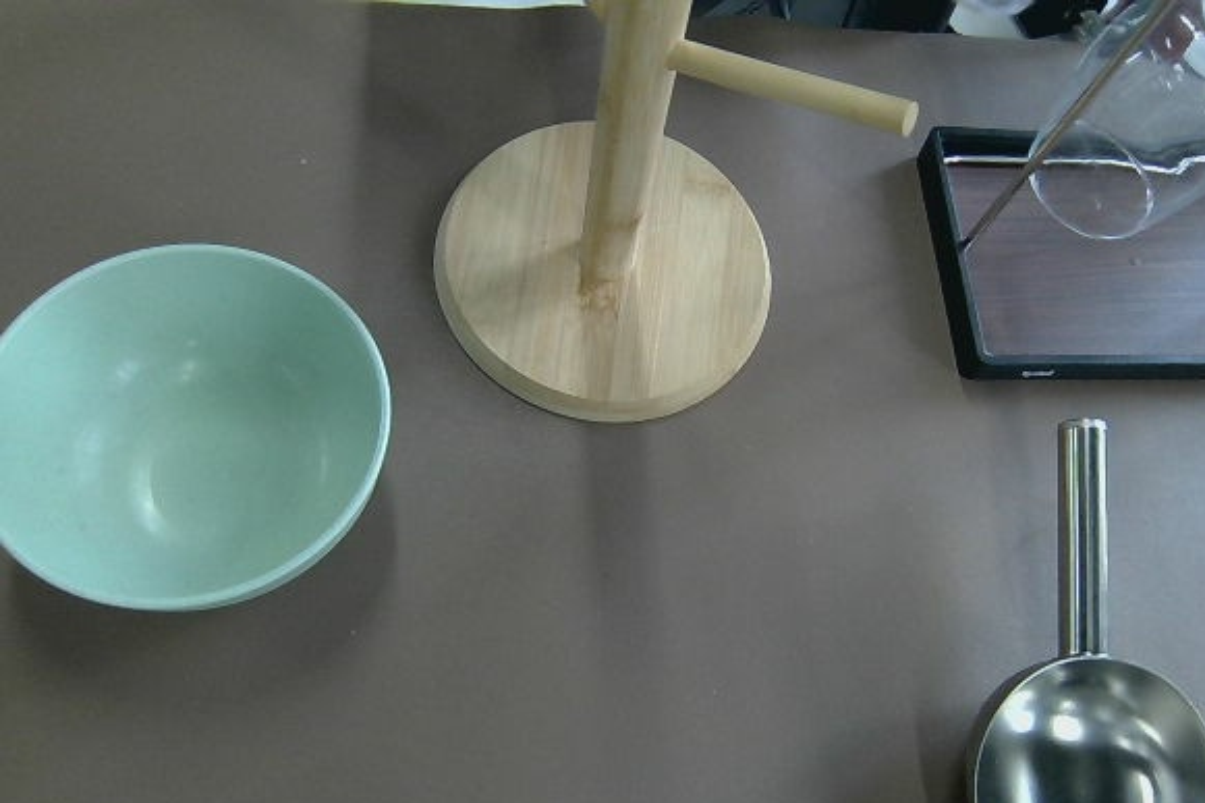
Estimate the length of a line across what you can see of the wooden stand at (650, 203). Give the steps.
Physical size: about 12.7 cm
Edges: (544, 128), (769, 288)
Size in pixels = sqrt((769 - 544)^2 + (288 - 128)^2) = 276 px
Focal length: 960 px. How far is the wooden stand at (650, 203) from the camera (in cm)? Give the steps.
Depth = focal length * physical size / size in pixels = 960 * 12.7 / 276 = 44.2 cm
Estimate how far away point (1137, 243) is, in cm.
48.2
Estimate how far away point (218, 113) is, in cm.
42.9
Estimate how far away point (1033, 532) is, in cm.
42.3
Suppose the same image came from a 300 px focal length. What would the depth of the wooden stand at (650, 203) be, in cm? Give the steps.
Depth = focal length * physical size / size in pixels = 300 * 12.7 / 276 = 13.8 cm
